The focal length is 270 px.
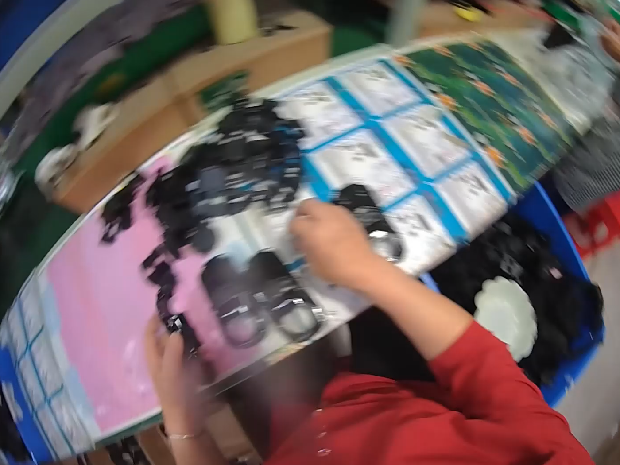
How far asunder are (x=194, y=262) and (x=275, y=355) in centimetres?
17.9

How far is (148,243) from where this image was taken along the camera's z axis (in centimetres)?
38.7

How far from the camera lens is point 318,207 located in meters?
0.317

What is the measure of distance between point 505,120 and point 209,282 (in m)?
0.645

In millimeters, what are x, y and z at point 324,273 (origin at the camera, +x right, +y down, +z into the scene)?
(15, 46, 297)

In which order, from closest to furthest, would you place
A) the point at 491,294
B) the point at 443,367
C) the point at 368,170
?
the point at 443,367
the point at 368,170
the point at 491,294

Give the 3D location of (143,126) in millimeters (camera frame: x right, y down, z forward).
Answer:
(-305, -195, 399)

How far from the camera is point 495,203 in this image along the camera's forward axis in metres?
0.384

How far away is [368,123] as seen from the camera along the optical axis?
0.439m

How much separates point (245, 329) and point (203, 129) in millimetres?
352

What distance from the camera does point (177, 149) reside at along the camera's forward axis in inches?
17.12

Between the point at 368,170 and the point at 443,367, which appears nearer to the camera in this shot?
the point at 443,367

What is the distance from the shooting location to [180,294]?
1.200 feet

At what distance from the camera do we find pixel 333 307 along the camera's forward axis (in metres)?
0.356

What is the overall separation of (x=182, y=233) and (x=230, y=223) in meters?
0.081

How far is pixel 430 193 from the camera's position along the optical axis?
0.394m

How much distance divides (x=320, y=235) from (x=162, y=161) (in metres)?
0.336

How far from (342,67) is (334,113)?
0.446ft

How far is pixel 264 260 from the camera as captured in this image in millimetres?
373

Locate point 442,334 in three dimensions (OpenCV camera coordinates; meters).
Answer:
(0.143, 0.110, 0.256)

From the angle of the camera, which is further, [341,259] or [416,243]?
[416,243]

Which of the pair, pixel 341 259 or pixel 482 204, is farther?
pixel 482 204

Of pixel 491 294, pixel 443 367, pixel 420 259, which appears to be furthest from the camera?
pixel 491 294
